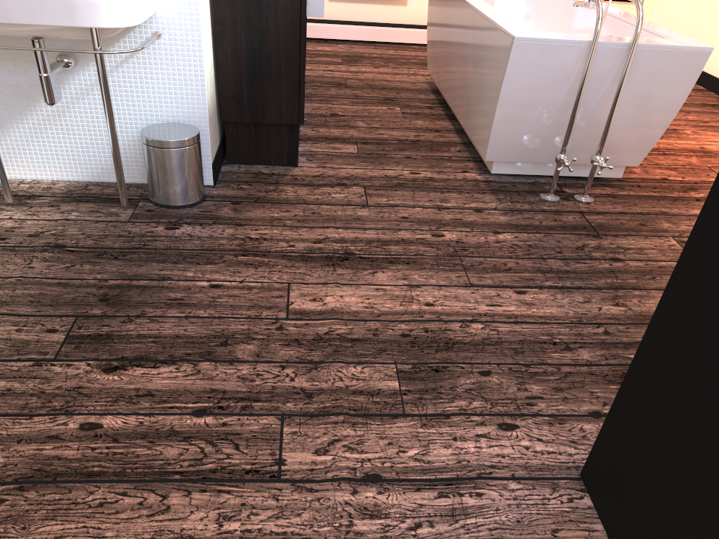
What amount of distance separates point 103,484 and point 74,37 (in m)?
1.49

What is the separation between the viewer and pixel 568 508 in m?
1.38

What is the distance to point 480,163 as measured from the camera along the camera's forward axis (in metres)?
3.18

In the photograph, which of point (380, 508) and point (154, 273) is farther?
point (154, 273)

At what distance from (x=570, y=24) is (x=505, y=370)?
8.84 feet

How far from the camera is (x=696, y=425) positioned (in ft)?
3.39

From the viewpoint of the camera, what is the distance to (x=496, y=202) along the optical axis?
2768 mm

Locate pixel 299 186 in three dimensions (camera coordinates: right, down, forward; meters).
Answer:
(-0.26, -0.36, 2.79)

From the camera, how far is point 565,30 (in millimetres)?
3776

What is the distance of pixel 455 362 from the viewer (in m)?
1.78

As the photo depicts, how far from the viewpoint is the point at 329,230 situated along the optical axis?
2438 mm

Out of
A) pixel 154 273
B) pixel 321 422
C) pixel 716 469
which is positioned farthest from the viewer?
pixel 154 273

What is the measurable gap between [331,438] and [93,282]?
0.99 meters

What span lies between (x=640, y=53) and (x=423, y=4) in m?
3.49

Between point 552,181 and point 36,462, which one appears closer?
point 36,462

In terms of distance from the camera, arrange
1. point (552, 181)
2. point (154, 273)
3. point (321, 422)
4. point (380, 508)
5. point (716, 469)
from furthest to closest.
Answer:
1. point (552, 181)
2. point (154, 273)
3. point (321, 422)
4. point (380, 508)
5. point (716, 469)

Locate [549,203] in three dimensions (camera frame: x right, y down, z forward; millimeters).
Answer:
(827, -286, 2796)

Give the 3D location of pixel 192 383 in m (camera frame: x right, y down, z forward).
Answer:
(-0.43, 0.29, 1.64)

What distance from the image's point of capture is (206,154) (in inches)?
105

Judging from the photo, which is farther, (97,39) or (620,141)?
(620,141)

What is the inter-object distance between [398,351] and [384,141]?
181 centimetres

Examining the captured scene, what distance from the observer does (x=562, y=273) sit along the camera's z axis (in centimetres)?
226

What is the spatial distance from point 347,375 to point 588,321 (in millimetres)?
816
